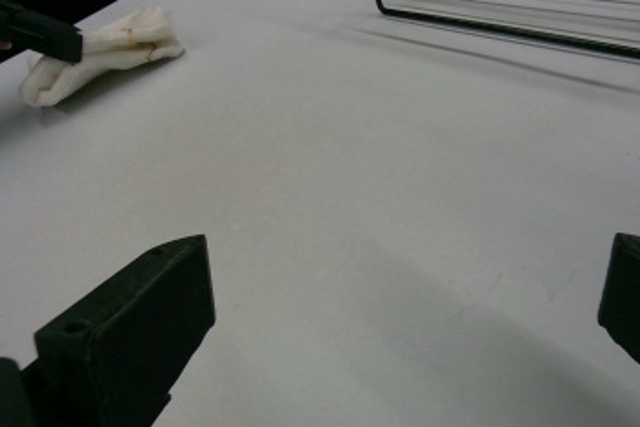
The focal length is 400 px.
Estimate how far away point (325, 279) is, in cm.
16.4
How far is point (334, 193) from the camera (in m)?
0.194
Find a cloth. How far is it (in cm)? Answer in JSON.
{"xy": [134, 41], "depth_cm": 34.7}
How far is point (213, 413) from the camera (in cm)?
14.1
